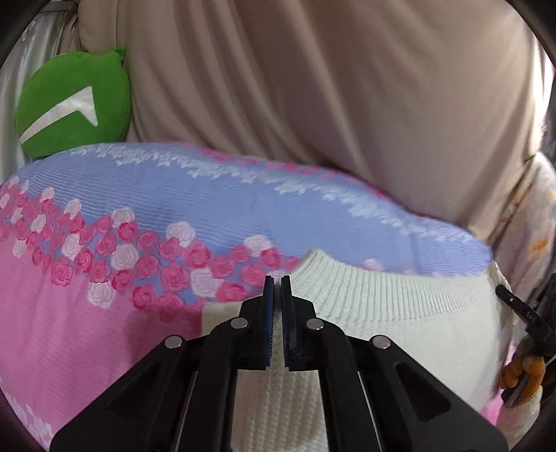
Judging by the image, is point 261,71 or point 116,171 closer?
point 116,171

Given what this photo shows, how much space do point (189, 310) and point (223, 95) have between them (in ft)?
1.289

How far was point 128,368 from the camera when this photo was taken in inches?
4.99

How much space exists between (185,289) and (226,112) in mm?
365

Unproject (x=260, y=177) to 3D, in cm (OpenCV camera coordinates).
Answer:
(-2.9, -8.5, 36.7)

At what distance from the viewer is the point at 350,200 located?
398 mm

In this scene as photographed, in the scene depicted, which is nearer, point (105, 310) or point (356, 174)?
point (105, 310)

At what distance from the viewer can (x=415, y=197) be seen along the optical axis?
49.0 centimetres

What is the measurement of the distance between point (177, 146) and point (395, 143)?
457 mm

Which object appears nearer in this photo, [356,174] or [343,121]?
[343,121]

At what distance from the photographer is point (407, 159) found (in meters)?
0.406

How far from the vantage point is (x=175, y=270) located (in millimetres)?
215

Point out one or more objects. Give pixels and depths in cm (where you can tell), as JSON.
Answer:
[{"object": "green cushion", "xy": [73, 101]}, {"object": "beige draped cloth", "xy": [312, 87], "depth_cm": 32.5}, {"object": "small white knitted sweater", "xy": [382, 313]}]

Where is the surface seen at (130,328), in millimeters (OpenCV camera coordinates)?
(-142, 99, 154)

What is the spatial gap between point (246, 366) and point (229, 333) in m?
0.014

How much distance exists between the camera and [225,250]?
0.844ft

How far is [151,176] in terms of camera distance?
0.286 m

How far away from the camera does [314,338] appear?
0.073 meters
